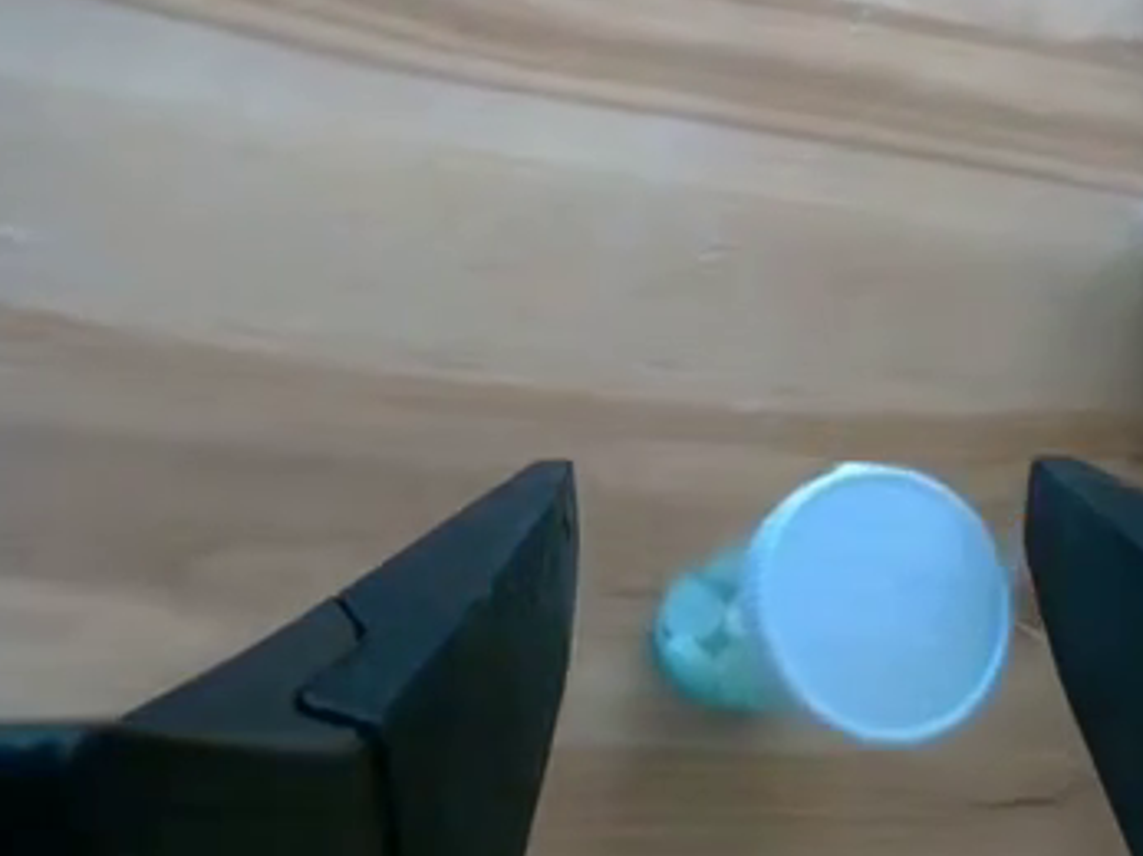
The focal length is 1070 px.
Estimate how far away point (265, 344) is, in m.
0.158
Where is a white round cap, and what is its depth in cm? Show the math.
Position in the image: (877, 600)
Opposite edges: (813, 481), (950, 728)
Size in the image = √((950 − 813)² + (728 − 481)²) = 282 px
Physical size ≈ 2.7 cm
Distance = focal length × physical size ÷ size in the image = 1070 × 2.7 ÷ 282 = 10.2 cm
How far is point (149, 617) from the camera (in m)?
0.143
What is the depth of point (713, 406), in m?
0.175
